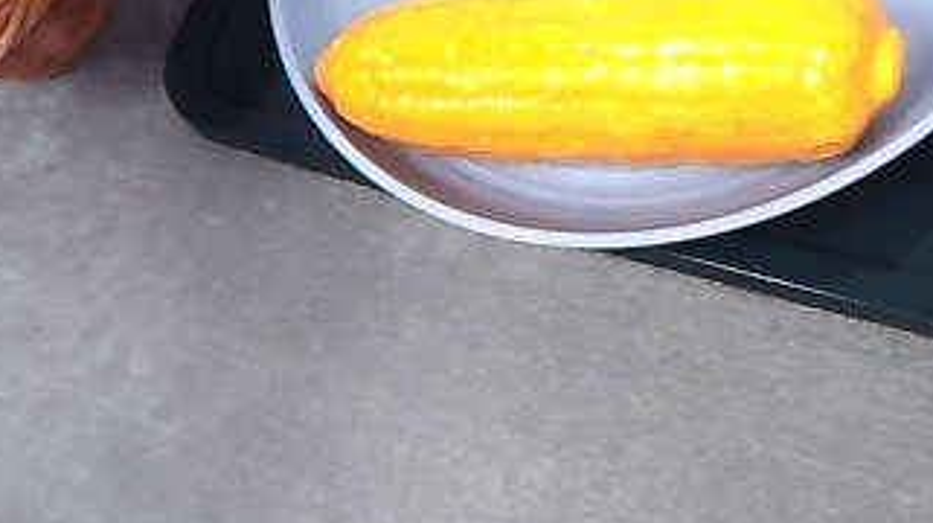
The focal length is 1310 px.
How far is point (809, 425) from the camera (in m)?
0.297
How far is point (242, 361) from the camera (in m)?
0.356
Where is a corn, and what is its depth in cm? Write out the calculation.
Pixel: (684, 62)
Endpoints: (318, 62), (902, 62)
Apparent span = 902 − 318 = 584 px
Real span ≈ 13.7 cm
Distance = focal length × real span / apparent span = 1310 × 13.7 / 584 = 30.7 cm
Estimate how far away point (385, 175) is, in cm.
32.6
